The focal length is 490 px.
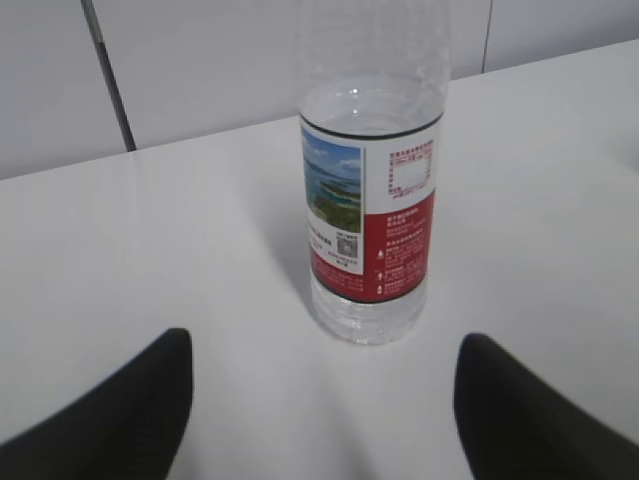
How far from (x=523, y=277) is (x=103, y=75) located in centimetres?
35.8

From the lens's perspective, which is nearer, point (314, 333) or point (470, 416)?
point (470, 416)

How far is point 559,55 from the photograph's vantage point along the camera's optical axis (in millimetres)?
605

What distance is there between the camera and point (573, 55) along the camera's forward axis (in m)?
0.583

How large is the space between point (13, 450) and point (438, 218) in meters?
0.298

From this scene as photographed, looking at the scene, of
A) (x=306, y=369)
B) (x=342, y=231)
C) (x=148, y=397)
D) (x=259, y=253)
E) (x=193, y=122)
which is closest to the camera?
(x=148, y=397)

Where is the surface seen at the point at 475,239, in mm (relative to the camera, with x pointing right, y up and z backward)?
(101, -10, -317)

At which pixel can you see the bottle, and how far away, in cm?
[369,210], 20.2 cm

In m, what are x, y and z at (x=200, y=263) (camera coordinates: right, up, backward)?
(-0.076, -0.026, -0.314)

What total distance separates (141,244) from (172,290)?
0.187 ft

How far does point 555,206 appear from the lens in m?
0.341

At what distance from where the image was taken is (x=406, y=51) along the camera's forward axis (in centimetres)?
51.6

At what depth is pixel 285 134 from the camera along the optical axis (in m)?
0.457

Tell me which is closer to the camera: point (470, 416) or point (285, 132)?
point (470, 416)

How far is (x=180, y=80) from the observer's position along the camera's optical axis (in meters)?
0.437

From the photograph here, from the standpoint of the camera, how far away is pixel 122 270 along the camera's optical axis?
312 mm

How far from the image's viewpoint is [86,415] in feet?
0.264

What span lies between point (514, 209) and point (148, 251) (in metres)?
0.251
